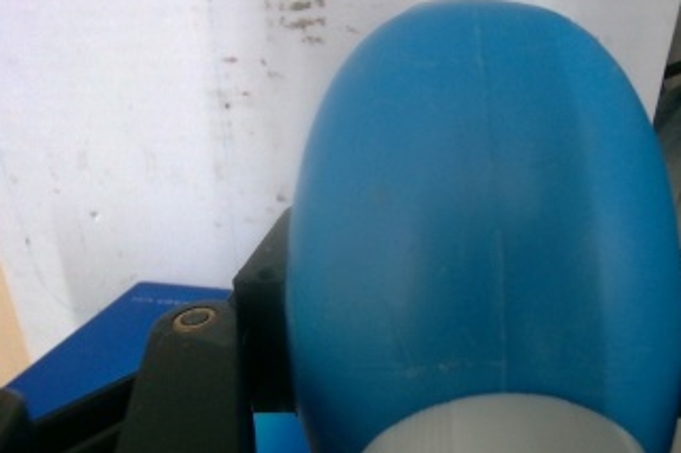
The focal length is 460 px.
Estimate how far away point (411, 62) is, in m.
0.07
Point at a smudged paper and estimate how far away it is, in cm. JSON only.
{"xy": [118, 105], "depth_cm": 33.2}
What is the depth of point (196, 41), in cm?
31.2
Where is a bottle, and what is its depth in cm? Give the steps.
Pixel: (484, 224)
Endpoints: (290, 227), (675, 227)
Size in pixels = 675 - 290 = 385 px
Real size: about 6.0 cm
Depth = focal length * real size / size in pixels = 460 * 6.0 / 385 = 7.2 cm
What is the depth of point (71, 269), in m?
0.39
